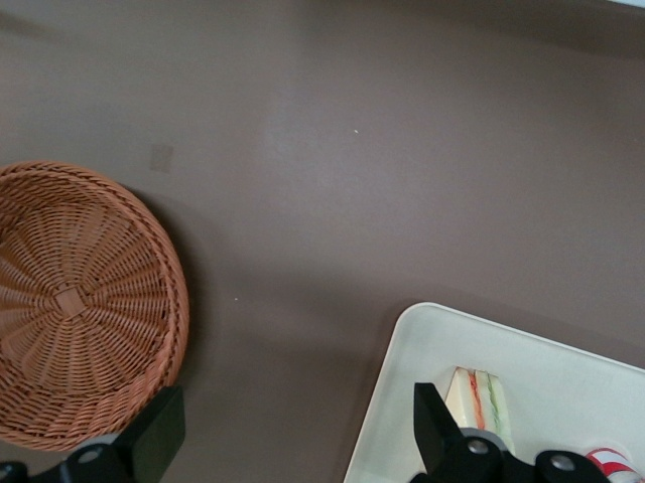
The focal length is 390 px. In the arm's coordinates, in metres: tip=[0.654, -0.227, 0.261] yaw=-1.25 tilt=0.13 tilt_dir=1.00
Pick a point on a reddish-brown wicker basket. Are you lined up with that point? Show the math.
Reddish-brown wicker basket: at (95, 297)
Where the gripper would land: (332, 279)
Offset right in the picture: about -0.260 m
Offset up in the picture: about -0.017 m
Picture right, in the arm's axes = (cos(yaw), sin(yaw)) = (cos(-1.25), sin(-1.25)) = (0.315, -0.949)
Picture up, in the arm's axes = (-sin(yaw), cos(yaw)) = (0.949, 0.315)
Move = offset right * picture right + offset up * picture up = -0.260 * (0.315, -0.949) + (-0.017) * (0.949, 0.315) = (-0.098, 0.241) m
Target = tip + move = (0.654, -0.227) + (-0.098, 0.241) = (0.556, 0.014) m
Length of the move = sqrt((-0.098)^2 + 0.241^2) = 0.260 m
Lined up (within 0.02 m)? 0.260 >= 0.02, so no
